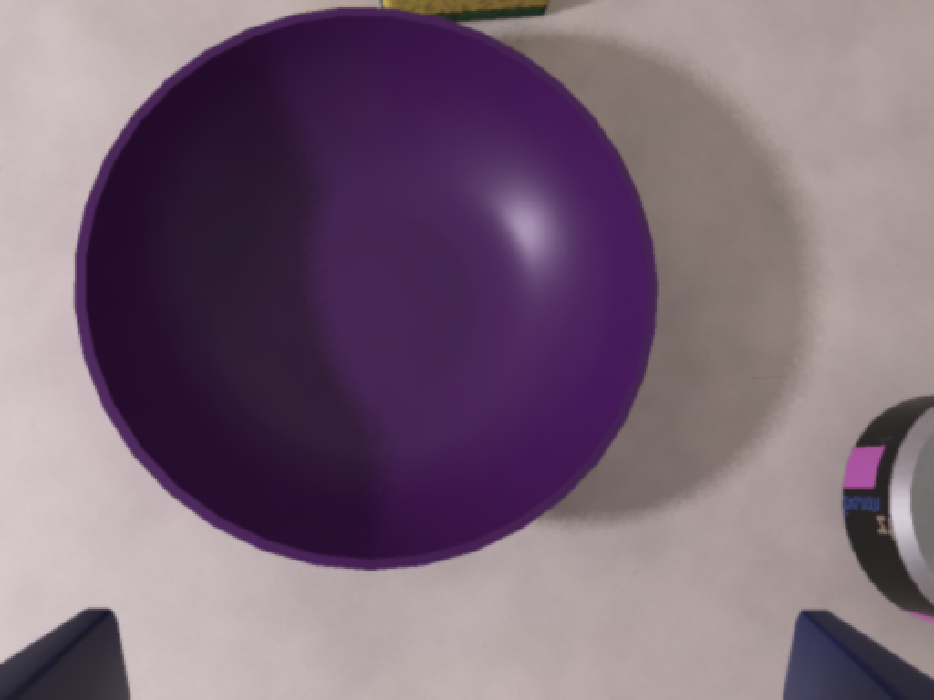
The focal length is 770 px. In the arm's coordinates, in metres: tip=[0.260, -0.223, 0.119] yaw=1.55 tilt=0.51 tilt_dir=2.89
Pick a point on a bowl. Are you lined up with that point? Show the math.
Bowl: pixel (365, 288)
Going straight down, the gripper lands at: (404, 562)
Gap right in the image ≈ -0.013 m
Gap up in the image ≈ 0.089 m
Image right, in the arm's axes = (cos(yaw), sin(yaw)) = (cos(1.55), sin(1.55)) = (0.021, 1.000)
Image up, in the arm's axes = (-sin(yaw), cos(yaw)) = (-1.000, 0.021)
Move = gap right × image right + gap up × image up = -0.013 × (0.021, 1.000) + 0.089 × (-1.000, 0.021) = (-0.089, -0.011) m
New position = tip + move = (0.260, -0.223) + (-0.089, -0.011) = (0.171, -0.234) m
Length of the move = √((-0.089)² + (-0.011)²) = 0.090 m
Lined up (within 0.02 m)? 0.090 ≥ 0.02, so no
